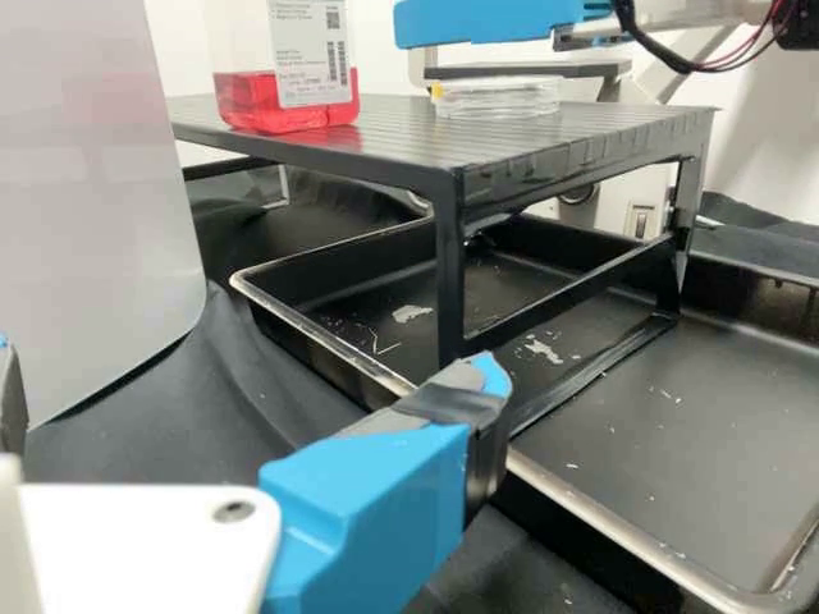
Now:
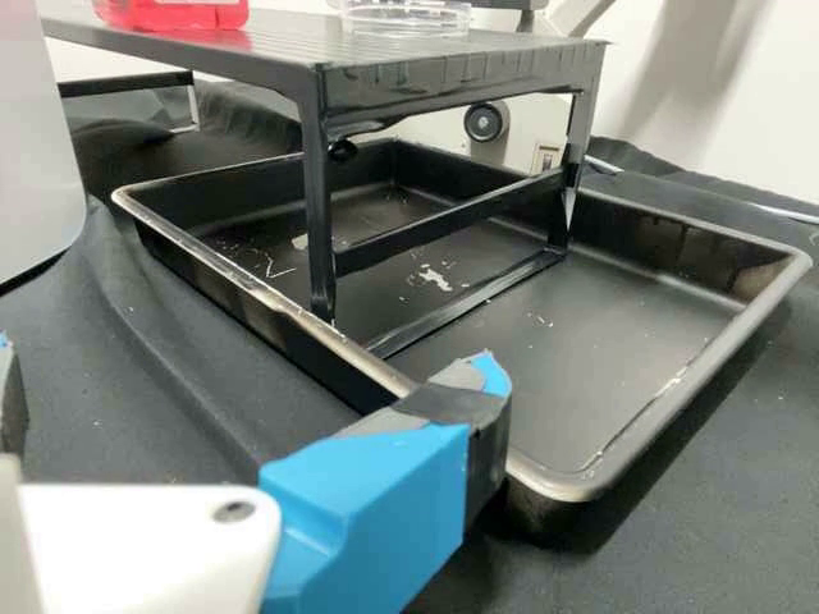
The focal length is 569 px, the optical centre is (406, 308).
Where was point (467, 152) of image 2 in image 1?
[558, 216]
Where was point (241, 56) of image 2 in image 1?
[371, 160]
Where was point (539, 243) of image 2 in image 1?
[647, 308]
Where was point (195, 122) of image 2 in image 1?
[285, 197]
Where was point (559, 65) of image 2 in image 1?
[672, 136]
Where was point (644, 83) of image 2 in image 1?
[735, 135]
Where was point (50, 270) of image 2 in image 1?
[175, 354]
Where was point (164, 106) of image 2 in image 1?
[256, 184]
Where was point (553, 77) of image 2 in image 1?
[665, 148]
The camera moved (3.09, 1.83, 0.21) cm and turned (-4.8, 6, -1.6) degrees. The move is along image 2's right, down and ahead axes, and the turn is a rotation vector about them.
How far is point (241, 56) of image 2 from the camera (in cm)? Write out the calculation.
Match in image 1: (371, 160)
Lens distortion: small
Without the rotation = (371, 160) rotated by (4.8, -6, 1.6) degrees = (314, 104)
Parallax in x = 314 - 241 = 73 px
Pixels from centre = 314 - 406 = -92 px
Depth = (focal length · move right - pixels from centre · move ahead) / parallax = (569 · 3.09 - (-92) · 0.21) / 73 = (1758.21 - (-19.32)) / 73 = 1777.53 / 73 = 24.3 cm
